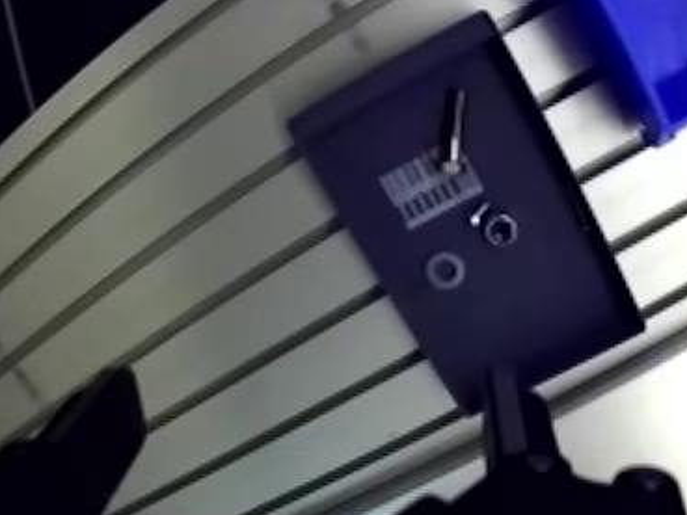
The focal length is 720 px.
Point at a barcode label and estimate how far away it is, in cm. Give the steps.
Pixel: (427, 192)
Opposite edges: (417, 158), (446, 212)
Span in pixels = sqrt((446 - 417)**2 + (212 - 158)**2) = 61 px
Real span ~ 3.6 cm
Distance = focal length * real span / span in pixels = 720 * 3.6 / 61 = 42.5 cm
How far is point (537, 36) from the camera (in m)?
0.386
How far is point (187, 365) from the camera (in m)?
0.465
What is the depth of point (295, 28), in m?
0.385
